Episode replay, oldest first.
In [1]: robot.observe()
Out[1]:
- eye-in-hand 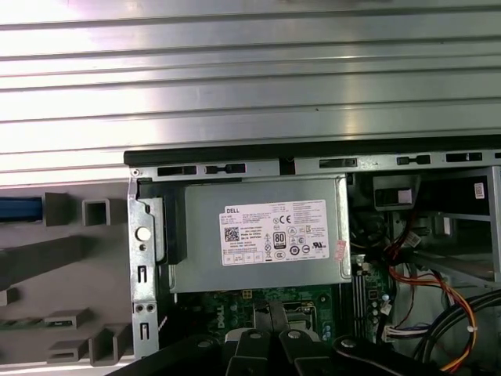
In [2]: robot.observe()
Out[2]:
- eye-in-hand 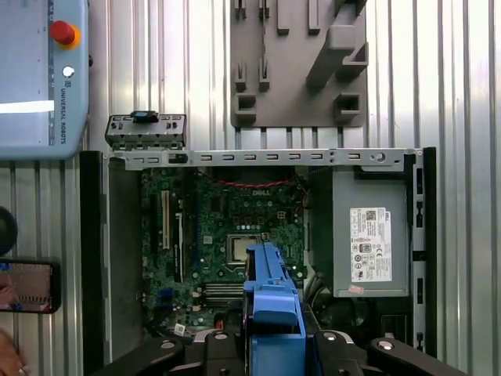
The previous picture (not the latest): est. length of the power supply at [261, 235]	12 cm
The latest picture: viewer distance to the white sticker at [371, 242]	32 cm
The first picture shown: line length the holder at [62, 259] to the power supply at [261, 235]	24 cm
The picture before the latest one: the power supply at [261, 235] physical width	7 cm
